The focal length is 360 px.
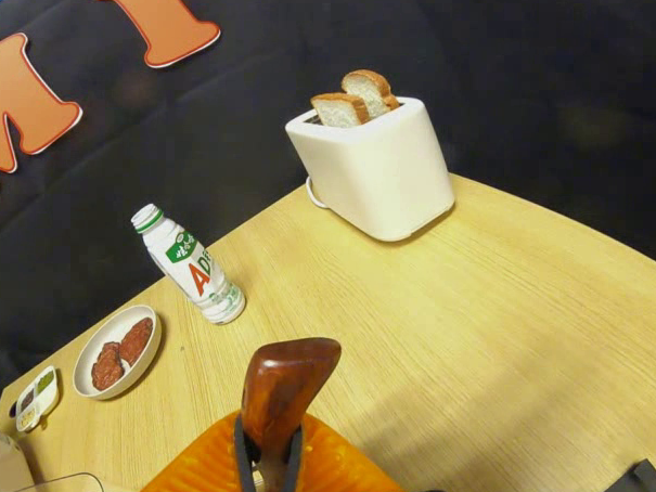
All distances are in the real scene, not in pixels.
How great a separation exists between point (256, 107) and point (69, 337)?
31.11 inches

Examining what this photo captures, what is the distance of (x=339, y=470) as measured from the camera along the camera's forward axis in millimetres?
89

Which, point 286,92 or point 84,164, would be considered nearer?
point 84,164

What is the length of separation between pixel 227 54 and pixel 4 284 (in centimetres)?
78.3

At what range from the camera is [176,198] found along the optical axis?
2.220 ft

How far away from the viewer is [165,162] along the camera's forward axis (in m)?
0.633

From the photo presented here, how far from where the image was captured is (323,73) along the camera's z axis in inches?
27.00

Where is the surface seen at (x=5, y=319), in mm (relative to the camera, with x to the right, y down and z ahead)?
(-801, 207, 578)

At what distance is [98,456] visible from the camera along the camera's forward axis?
0.973 ft

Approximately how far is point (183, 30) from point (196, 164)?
331mm

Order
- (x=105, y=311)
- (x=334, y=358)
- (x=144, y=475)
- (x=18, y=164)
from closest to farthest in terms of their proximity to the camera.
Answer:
(x=334, y=358), (x=144, y=475), (x=18, y=164), (x=105, y=311)

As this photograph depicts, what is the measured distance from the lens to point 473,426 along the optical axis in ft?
0.683

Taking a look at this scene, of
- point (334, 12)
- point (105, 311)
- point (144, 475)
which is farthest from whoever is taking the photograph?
point (105, 311)

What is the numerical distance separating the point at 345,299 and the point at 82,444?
43.9cm

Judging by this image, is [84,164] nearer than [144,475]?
No

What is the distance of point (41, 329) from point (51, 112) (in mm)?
615

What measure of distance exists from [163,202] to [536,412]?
73.0 cm

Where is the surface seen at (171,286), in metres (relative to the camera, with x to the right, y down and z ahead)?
(-0.288, 0.086, 0.598)

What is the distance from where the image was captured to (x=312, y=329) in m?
0.367

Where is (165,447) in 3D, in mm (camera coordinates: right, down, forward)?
(-167, 253, 291)

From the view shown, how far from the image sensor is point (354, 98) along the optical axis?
1.107ft

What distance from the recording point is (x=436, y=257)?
37.6 cm

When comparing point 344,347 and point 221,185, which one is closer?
point 344,347
